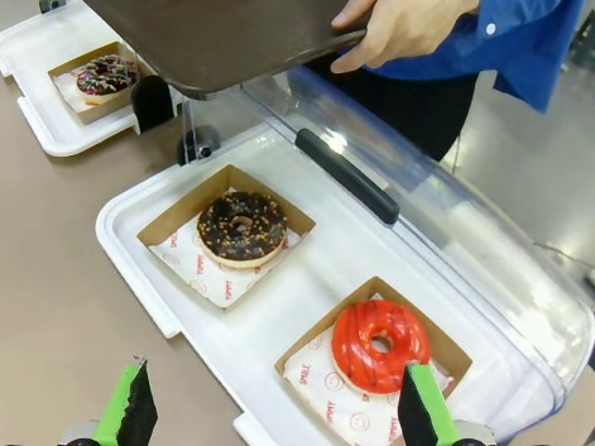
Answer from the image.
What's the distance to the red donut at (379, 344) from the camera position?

413 millimetres.

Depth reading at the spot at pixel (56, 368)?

390 millimetres.

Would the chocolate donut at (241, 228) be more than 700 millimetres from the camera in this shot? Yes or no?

No.

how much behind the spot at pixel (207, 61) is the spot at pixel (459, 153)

1614 millimetres.

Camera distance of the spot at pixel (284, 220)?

485 millimetres.

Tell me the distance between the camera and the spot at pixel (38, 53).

696 millimetres.

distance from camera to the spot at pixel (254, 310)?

447 millimetres.

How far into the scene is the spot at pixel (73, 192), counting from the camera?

521 millimetres.

